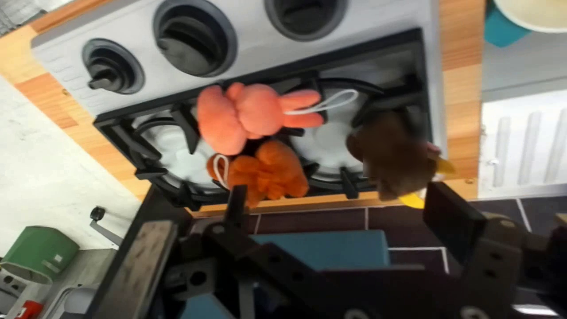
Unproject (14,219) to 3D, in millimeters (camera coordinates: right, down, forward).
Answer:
(-1639, 371, 1991)

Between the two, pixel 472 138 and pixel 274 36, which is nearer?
pixel 274 36

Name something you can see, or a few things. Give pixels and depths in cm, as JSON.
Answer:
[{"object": "stove", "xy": [250, 44], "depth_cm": 21.5}, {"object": "knobs", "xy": [191, 41], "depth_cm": 20.4}]

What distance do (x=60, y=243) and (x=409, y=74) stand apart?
241.3cm

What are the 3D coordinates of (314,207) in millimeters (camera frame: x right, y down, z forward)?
(36, 54, 370)

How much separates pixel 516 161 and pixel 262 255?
26.3cm

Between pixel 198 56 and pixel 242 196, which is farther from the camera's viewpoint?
pixel 198 56

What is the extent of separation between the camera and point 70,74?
0.266 metres

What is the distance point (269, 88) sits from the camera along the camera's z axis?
21.1 centimetres

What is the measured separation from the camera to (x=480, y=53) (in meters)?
0.207

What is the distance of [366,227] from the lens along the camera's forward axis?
0.341 m

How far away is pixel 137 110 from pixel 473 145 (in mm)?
275

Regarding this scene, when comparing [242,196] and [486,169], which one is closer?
[242,196]

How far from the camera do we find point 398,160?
202mm

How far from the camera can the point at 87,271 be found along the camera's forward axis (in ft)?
6.617

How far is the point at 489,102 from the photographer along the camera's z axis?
231 mm

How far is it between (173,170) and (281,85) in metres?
0.164

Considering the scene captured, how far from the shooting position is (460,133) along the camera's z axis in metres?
0.254
